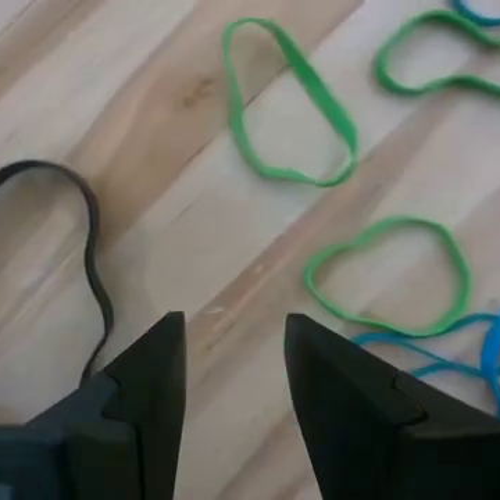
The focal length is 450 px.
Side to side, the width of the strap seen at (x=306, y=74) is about 40 millimetres.
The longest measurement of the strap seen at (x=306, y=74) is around 70 millimetres.
